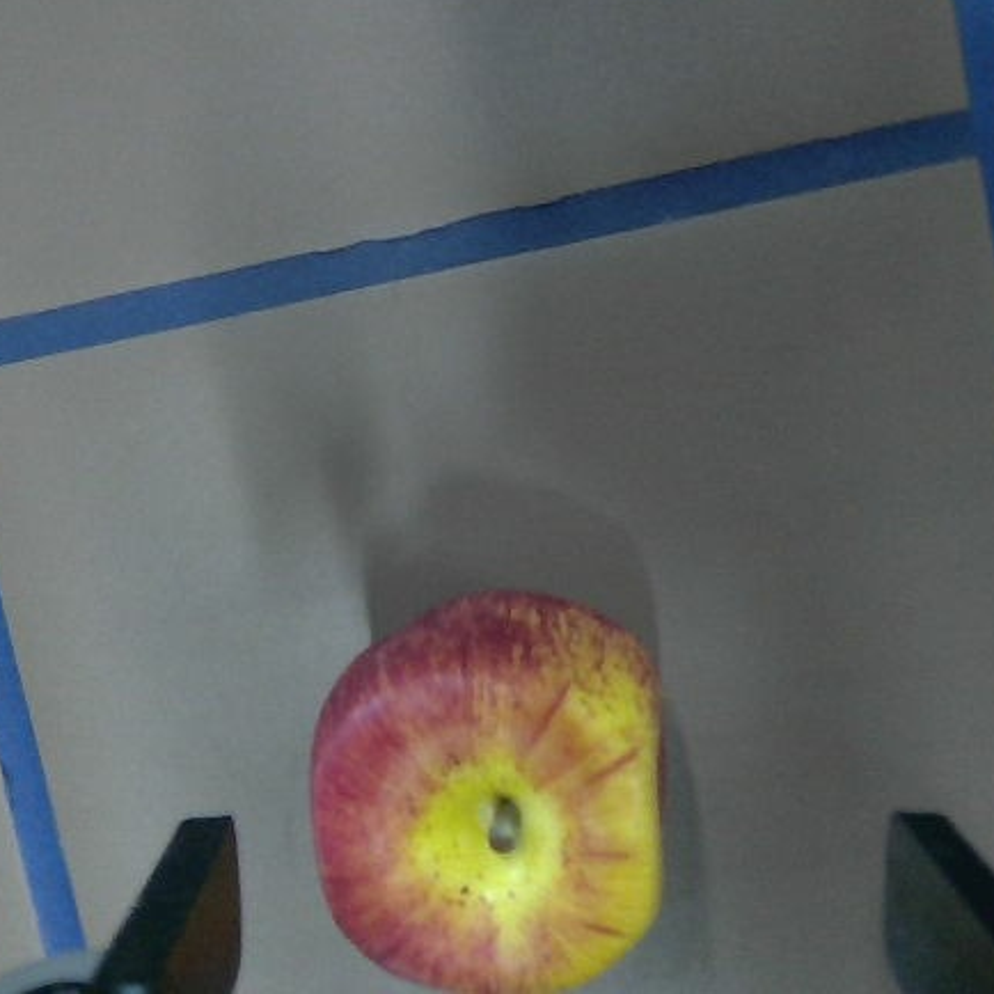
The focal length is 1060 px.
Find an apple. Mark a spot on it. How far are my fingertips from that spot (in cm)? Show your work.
Where the fingertips would meet: at (566, 829), depth ≈ 16.0 cm
Apple: at (486, 754), depth ≈ 18.5 cm
Ahead = object depth - fingertip depth = 18.5 - 16.0 = 2.5 cm
Right of the fingertips ≈ -1.2 cm
Down from the fingertips ≈ -0.4 cm
Straight-line distance = √(ahead² + right² + down²) = √(2.5² + (-1.2)² + (-0.4)²) = 2.8 cm
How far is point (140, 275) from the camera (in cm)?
23.2
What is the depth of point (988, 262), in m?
0.222
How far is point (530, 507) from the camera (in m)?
0.233
